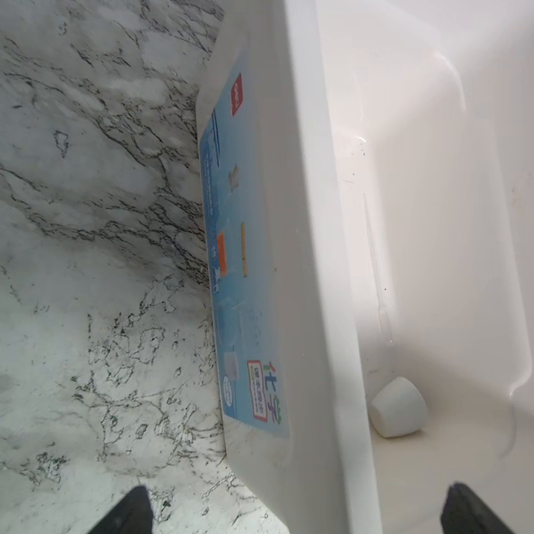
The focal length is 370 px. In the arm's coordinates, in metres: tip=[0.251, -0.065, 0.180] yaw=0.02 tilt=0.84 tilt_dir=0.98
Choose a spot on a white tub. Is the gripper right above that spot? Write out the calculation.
White tub: pixel (324, 189)
Where the gripper would land: (148, 427)
Error right in the image ≈ 0.014 m
Error up in the image ≈ 0.087 m
Image right, in the arm's axes = (cos(yaw), sin(yaw)) = (cos(0.02), sin(0.02)) = (1.000, 0.020)
Image up, in the arm's axes = (-sin(yaw), cos(yaw)) = (-0.020, 1.000)
Move = error right × image right + error up × image up = 0.014 × (1.000, 0.020) + 0.087 × (-0.020, 1.000) = (0.012, 0.087) m
New position = tip + move = (0.251, -0.065) + (0.012, 0.087) = (0.263, 0.022) m
Length of the move = √(0.012² + 0.087²) = 0.088 m
Lined up (within 0.02 m)? 0.088 ≥ 0.02, so no
